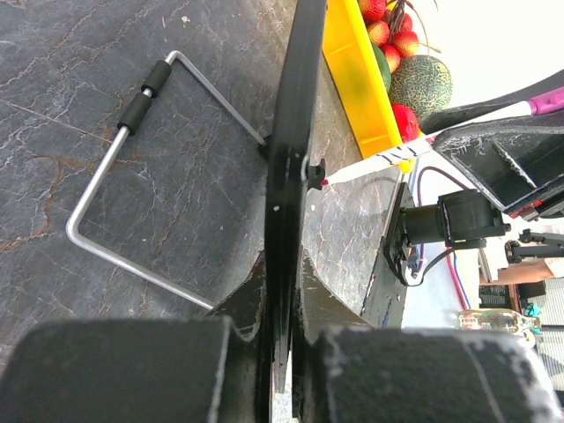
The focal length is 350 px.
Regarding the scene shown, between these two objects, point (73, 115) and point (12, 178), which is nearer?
point (12, 178)

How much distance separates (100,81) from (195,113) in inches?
2.66

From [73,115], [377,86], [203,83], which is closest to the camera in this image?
[73,115]

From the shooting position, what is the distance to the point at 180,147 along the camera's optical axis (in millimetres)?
230

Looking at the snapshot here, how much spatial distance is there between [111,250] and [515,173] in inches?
9.65

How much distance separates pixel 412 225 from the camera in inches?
22.09

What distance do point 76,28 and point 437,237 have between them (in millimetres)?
525

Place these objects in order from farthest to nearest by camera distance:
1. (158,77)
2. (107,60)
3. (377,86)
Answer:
1. (377,86)
2. (158,77)
3. (107,60)

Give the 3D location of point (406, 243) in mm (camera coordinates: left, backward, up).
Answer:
(-199, -577, -52)

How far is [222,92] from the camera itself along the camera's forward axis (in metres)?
0.27

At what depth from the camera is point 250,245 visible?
273mm

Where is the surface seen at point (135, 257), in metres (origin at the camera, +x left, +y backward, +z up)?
(0.085, -0.191, -0.025)

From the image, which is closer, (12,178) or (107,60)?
(12,178)

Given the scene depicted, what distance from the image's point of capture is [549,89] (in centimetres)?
20.5

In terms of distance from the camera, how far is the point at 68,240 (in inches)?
6.48

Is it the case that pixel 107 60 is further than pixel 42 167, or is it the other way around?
pixel 107 60

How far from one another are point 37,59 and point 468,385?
8.39 inches

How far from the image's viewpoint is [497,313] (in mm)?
827

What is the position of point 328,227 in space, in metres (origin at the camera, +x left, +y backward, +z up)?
(-0.045, -0.385, -0.017)

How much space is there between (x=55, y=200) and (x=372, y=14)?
1.493ft

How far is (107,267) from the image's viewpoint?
0.584 feet

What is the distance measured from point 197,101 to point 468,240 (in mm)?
430

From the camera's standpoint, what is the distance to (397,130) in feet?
1.48
